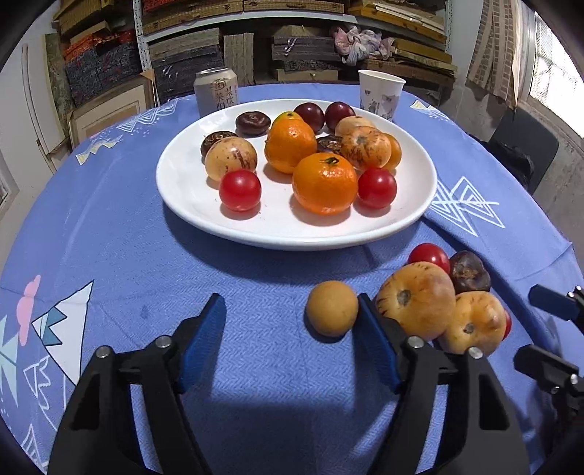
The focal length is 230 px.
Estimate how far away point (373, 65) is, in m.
0.879
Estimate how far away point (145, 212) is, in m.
0.178
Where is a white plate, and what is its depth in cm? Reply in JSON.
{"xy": [183, 189], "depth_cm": 16.0}
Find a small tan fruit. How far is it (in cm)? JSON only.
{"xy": [331, 312], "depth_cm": 10.1}
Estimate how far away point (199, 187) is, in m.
0.179
